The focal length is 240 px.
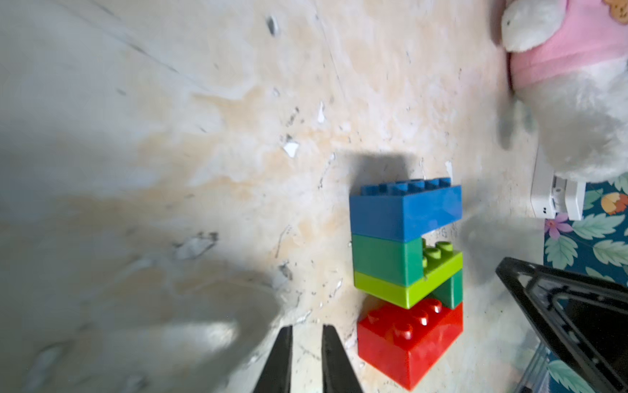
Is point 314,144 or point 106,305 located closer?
point 106,305

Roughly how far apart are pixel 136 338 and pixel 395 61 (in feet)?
0.590

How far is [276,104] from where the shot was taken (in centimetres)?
10.2

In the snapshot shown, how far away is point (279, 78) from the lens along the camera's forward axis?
0.336 feet

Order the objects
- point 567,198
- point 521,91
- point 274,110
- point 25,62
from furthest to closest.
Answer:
point 567,198
point 521,91
point 274,110
point 25,62

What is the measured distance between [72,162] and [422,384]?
243 millimetres

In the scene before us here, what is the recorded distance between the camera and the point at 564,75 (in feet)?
0.869

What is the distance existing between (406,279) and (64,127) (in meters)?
0.126

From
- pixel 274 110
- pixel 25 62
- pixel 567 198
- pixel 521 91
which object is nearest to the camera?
pixel 25 62

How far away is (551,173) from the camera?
16.17 inches

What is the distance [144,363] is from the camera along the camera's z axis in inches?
2.91

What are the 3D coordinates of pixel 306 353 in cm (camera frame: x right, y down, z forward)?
(-0.4, 7.0, 11.4)

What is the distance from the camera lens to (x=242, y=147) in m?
0.093

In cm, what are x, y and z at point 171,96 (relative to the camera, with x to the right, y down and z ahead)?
(-4.6, -3.0, 7.8)

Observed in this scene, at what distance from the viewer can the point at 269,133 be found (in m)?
0.100

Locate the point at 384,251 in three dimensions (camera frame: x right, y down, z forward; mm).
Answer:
(33, 24, 115)

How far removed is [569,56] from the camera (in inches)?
10.24

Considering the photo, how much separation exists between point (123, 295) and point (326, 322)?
0.087m

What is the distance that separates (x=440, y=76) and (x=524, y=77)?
179mm

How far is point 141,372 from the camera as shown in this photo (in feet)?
0.240

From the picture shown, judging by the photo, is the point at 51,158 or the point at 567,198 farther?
the point at 567,198

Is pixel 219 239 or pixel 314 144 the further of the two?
pixel 314 144

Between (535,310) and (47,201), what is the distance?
0.237m
